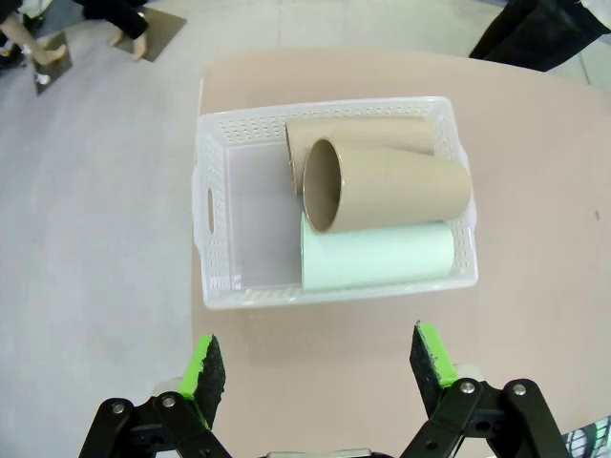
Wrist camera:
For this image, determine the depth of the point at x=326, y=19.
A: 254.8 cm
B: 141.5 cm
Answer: B
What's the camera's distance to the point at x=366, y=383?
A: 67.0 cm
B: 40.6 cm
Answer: B
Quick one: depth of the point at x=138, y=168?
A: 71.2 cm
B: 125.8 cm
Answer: B
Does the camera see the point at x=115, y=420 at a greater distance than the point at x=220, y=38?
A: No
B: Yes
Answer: A
